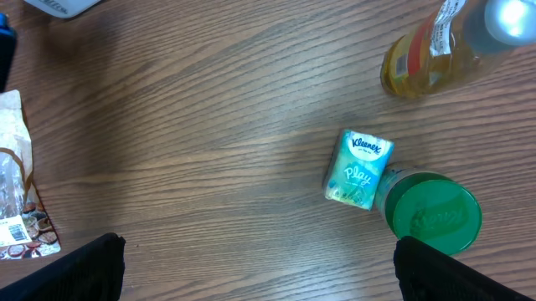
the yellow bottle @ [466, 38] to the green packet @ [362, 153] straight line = 14.0 centimetres
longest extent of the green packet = 7.2 centimetres
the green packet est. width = 5.0 centimetres
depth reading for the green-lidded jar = 21.3 centimetres
